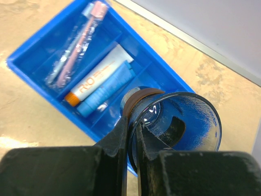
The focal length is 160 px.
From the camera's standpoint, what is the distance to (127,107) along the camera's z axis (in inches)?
5.92

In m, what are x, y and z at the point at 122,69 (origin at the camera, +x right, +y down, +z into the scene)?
(-0.025, -0.068, 0.354)

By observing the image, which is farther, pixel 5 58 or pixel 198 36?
pixel 198 36

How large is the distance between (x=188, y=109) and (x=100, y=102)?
0.711ft

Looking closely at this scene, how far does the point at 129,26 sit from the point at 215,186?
310mm

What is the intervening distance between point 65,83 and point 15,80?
10.5cm

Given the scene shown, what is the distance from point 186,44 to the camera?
0.43 metres

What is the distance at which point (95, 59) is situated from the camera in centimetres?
31.5

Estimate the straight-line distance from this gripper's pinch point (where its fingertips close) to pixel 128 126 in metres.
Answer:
0.03

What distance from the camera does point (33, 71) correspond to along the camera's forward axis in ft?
1.03

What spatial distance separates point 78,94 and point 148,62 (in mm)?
158

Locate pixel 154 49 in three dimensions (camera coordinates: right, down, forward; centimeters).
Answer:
(5.2, -12.9, 40.1)

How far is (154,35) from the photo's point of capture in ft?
1.33

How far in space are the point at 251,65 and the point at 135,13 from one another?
1.198 ft

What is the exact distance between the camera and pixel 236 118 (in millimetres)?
454

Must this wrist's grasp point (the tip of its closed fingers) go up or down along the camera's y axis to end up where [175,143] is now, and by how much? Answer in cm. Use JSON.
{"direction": "down", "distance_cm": 2.6}

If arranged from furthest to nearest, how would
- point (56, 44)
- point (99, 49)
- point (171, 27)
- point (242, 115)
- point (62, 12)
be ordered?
1. point (242, 115)
2. point (171, 27)
3. point (99, 49)
4. point (56, 44)
5. point (62, 12)

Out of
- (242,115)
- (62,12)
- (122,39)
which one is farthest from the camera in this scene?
(242,115)

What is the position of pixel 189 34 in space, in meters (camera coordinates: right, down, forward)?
(0.154, -0.180, 0.438)

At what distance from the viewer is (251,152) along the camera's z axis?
18.10 inches

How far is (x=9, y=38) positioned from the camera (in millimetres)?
324

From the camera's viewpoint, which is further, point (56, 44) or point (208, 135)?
point (56, 44)

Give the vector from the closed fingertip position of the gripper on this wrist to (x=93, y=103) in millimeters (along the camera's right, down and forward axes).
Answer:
(-80, -13, 176)

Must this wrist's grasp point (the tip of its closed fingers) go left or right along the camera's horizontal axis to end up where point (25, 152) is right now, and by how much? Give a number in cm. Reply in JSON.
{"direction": "left", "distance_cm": 2.1}

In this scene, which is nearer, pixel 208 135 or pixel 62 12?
pixel 208 135

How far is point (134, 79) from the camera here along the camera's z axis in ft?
1.24
